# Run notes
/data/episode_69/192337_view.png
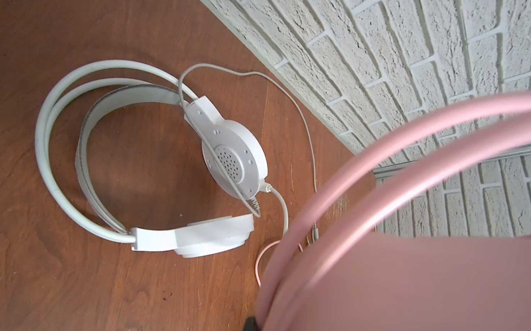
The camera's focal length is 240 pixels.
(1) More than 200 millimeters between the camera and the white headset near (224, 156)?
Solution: Yep
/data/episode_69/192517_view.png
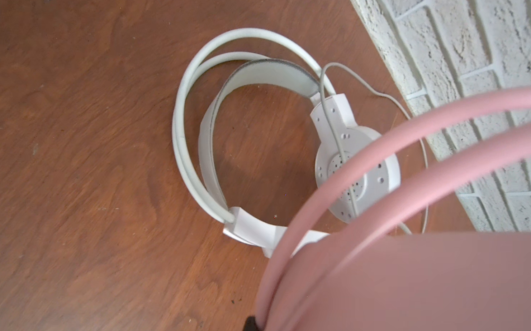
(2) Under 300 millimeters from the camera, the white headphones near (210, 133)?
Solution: Yep
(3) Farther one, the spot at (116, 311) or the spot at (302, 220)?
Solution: the spot at (116, 311)
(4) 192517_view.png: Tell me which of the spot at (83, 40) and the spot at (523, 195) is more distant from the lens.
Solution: The spot at (523, 195) lies farther out.
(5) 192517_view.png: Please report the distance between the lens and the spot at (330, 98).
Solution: Somewhere near 258 millimeters.
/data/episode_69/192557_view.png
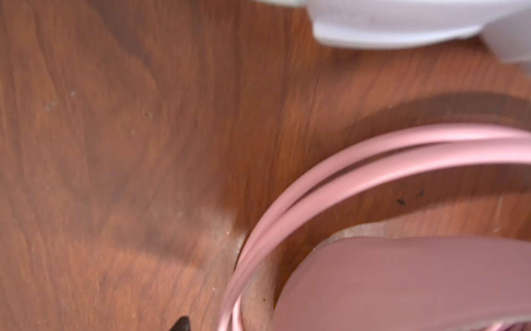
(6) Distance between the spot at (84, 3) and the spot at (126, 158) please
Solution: roughly 48 millimeters
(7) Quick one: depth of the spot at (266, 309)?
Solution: 118 millimeters, roughly.
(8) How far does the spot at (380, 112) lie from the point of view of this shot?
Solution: Somewhere near 93 millimeters.
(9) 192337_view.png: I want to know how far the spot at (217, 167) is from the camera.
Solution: I'd estimate 332 millimeters.
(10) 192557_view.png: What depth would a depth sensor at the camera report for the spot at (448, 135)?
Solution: Roughly 88 millimeters from the viewpoint.
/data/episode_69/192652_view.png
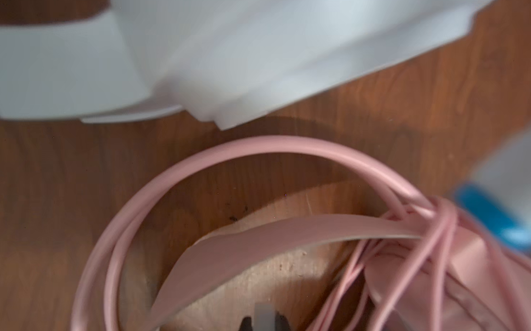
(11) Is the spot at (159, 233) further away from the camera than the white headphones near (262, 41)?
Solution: Yep
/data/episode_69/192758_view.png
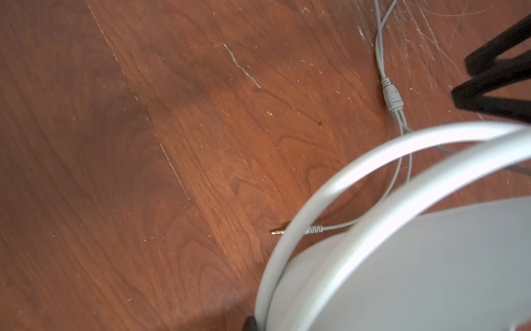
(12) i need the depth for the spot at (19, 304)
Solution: Looks like 172 millimeters.
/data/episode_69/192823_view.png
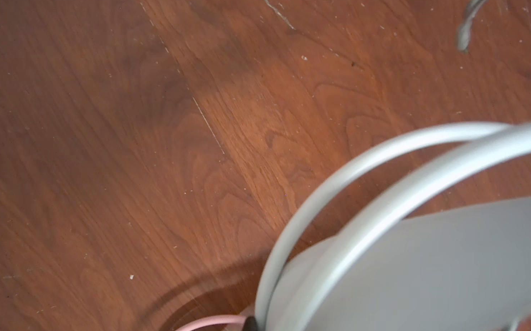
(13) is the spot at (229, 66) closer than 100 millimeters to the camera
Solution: Nope
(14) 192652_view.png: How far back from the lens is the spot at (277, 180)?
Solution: 136 millimeters or so.
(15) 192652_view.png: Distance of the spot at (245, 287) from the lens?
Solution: Somewhere near 139 millimeters.
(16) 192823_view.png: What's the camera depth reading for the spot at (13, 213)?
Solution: The spot at (13, 213) sits about 199 millimeters away.
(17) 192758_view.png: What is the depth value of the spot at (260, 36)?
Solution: Roughly 256 millimeters.
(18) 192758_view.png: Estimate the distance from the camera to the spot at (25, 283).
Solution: The camera is 175 millimeters from the spot at (25, 283).
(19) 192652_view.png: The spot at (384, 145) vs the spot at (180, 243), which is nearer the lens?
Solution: Looks like the spot at (180, 243).
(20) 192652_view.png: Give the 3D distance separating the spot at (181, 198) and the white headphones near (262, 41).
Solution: Roughly 98 millimeters.
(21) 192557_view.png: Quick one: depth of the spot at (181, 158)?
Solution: The depth is 96 millimeters.
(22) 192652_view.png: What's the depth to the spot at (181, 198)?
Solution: 122 millimeters or so.
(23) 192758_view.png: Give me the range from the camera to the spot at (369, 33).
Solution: The camera is 287 millimeters from the spot at (369, 33).
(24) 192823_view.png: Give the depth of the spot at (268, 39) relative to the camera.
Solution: 227 millimeters from the camera.
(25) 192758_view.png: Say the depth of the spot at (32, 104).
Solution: It's 200 millimeters away.
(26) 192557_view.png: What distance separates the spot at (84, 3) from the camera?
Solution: Estimated at 82 millimeters.
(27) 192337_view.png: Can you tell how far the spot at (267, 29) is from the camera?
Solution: 482 millimeters from the camera.
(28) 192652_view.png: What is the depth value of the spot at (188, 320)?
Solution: Maybe 131 millimeters.
